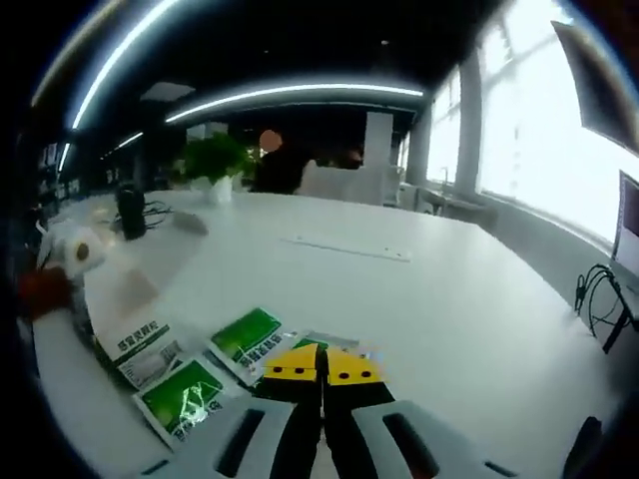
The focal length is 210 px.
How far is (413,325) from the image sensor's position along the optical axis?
0.241 m

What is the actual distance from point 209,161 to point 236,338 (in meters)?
0.755

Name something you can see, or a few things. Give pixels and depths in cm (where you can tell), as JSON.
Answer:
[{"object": "white table", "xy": [429, 299], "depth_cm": 29.6}, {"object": "potted plant", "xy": [211, 160], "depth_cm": 67.7}, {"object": "box", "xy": [140, 352]}, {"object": "silvery bag", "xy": [338, 344]}]

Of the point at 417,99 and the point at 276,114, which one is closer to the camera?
the point at 417,99

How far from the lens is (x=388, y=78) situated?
2.690 meters

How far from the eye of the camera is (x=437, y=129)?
9.564 feet

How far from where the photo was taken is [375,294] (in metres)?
0.305

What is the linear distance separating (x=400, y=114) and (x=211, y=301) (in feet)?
17.100

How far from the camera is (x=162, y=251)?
17.0 cm

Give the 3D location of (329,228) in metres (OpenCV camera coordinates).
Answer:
(0.001, -0.050, 0.597)

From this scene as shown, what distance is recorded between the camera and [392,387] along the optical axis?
0.157 m

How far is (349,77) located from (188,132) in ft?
12.540

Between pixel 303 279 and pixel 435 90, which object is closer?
pixel 303 279

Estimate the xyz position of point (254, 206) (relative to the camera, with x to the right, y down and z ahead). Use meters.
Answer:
(-0.311, -0.163, 0.820)

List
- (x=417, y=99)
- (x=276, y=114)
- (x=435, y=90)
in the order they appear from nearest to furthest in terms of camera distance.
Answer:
(x=435, y=90) < (x=417, y=99) < (x=276, y=114)

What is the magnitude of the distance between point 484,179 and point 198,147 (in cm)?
217.6

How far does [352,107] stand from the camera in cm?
394.9

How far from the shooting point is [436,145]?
117.80 inches
